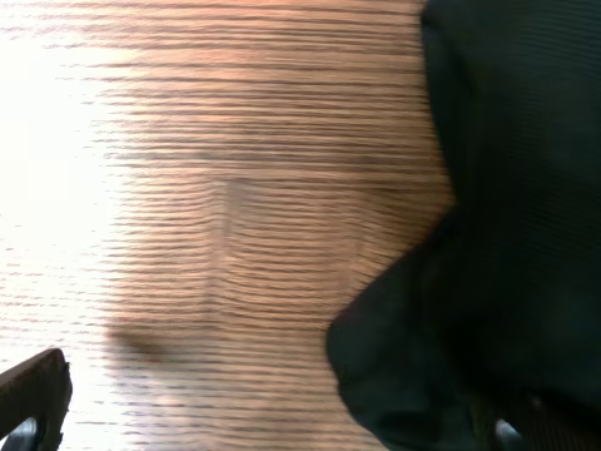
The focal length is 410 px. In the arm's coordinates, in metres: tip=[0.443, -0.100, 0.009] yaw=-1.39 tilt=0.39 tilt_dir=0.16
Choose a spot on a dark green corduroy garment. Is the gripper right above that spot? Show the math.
Dark green corduroy garment: pixel (515, 317)
Spot straight below the gripper: (266, 343)
Gap right in the image: about 0.067 m
Gap up in the image: about 0.009 m
Image right, in the arm's axes = (cos(yaw), sin(yaw)) = (cos(-1.39), sin(-1.39)) = (0.180, -0.984)
Image up, in the arm's axes = (-sin(yaw), cos(yaw)) = (0.984, 0.180)
Move = gap right * image right + gap up * image up = 0.067 * (0.180, -0.984) + 0.009 * (0.984, 0.180) = (0.021, -0.064) m
Goal = tip + move = (0.443, -0.100) + (0.021, -0.064) = (0.464, -0.164) m
Distance to move = sqrt(0.021^2 + (-0.064)^2) = 0.067 m
Lined up (within 0.02 m)? 0.067 >= 0.02, so no
